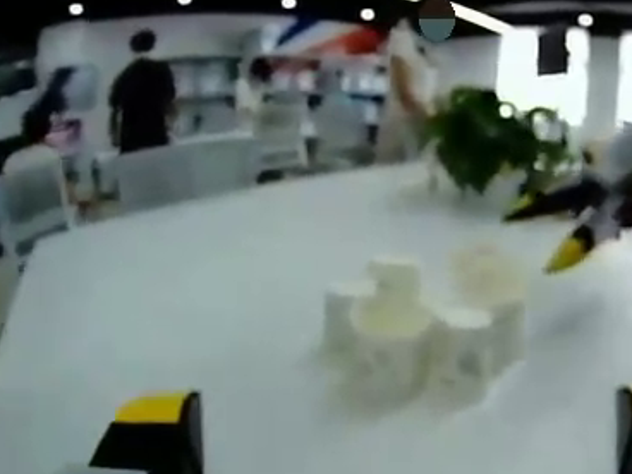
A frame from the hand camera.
(1) Depth of the white table located at (243, 383) from the viewer? Answer in centimeters.
Solution: 34 cm
(2) Depth of the point at (124, 85) from the viewer? Answer in centimeters.
Solution: 206 cm
(3) Depth of the potted green plant located at (492, 143) from the viewer? Answer in centimeters.
Solution: 74 cm
(4) Depth of the point at (194, 7) from the viewer? Answer in centimeters.
Solution: 428 cm
(5) Depth of the point at (139, 21) from the viewer? Answer in centimeters.
Solution: 397 cm
(6) Depth of the point at (346, 265) from the viewer? Answer in centimeters.
Solution: 59 cm
